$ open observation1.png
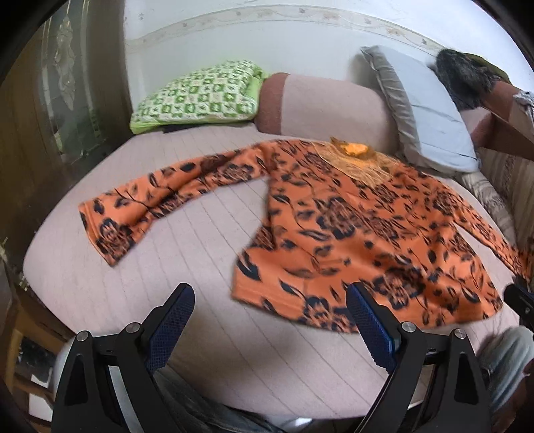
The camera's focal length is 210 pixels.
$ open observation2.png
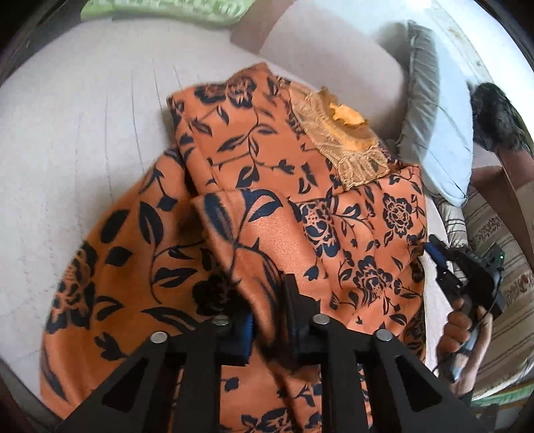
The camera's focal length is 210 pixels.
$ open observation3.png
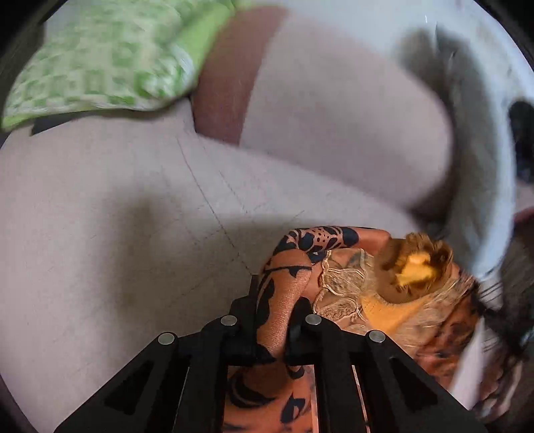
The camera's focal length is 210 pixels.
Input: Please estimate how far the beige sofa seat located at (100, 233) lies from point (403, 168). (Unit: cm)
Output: 46.3 cm
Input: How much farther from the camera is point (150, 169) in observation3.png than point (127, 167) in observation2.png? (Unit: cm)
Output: 8.5 cm
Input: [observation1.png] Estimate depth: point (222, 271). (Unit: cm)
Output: 26.6 cm
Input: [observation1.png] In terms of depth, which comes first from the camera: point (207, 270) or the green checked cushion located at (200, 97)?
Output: point (207, 270)
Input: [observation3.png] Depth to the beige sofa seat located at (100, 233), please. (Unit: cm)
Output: 17.5 cm
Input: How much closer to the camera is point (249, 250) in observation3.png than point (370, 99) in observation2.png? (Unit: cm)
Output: 19.3 cm
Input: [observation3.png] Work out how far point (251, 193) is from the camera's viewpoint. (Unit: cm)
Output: 27.0 cm
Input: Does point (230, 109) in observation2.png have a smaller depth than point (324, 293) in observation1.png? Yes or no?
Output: yes
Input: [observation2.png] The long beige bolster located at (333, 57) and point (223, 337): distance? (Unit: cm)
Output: 56.5 cm
